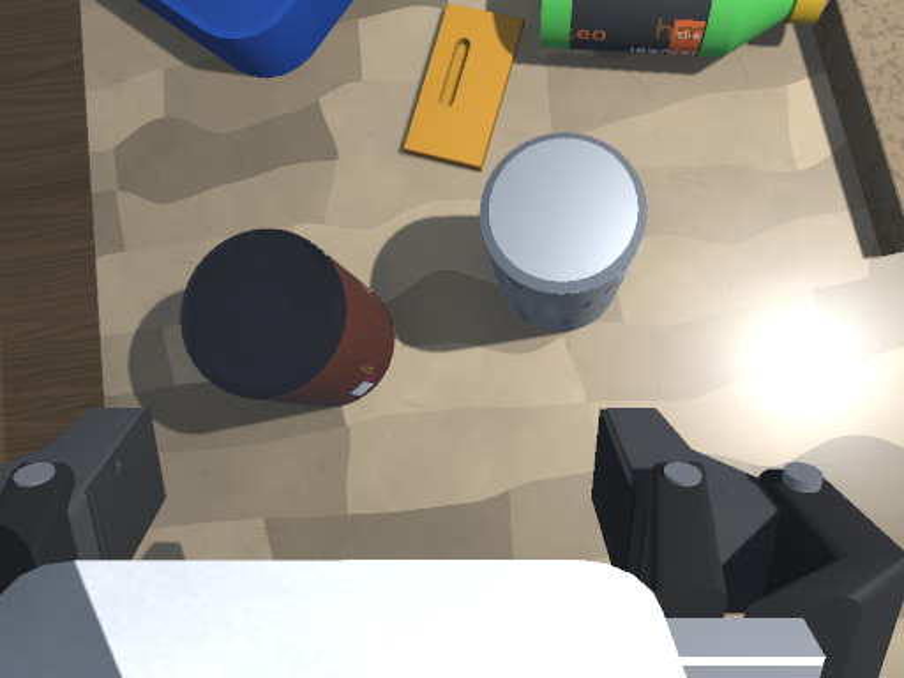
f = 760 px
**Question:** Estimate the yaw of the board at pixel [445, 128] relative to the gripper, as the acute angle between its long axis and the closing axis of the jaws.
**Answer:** 74°

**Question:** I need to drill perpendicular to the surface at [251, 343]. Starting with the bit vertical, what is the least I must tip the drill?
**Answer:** 0°

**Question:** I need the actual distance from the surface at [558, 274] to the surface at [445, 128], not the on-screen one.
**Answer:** 169 mm

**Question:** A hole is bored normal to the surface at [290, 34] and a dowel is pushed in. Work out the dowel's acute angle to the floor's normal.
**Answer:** 90°

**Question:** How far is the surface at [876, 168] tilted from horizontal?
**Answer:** 90°

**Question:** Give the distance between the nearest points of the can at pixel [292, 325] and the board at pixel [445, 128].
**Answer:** 80 mm

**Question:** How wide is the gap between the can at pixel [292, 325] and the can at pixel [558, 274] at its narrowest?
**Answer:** 62 mm

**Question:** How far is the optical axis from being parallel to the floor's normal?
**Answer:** 10°

